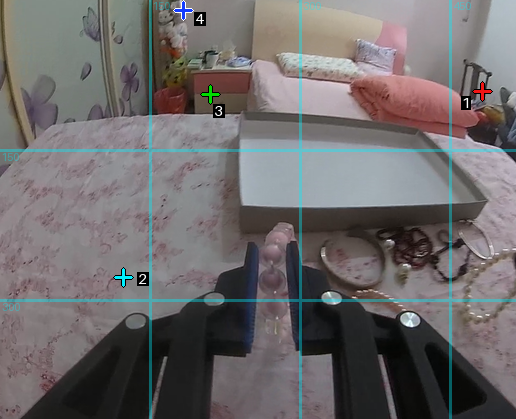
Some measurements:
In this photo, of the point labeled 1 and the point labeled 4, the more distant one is the point labeled 1.
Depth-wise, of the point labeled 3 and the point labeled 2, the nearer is the point labeled 2.
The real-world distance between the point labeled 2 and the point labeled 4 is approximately 2.10 metres.
